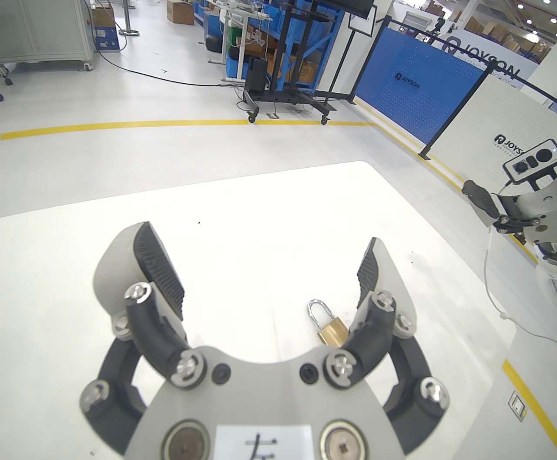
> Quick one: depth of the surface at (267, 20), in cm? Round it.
Depth: 236 cm.
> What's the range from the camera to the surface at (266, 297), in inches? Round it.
13 in or so.
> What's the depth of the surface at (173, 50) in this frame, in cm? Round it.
It's roughly 296 cm from the lens.
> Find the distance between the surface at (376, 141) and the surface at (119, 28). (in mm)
Around 4420 mm.
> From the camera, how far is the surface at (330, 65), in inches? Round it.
The depth is 106 in.
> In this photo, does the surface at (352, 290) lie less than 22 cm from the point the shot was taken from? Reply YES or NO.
NO
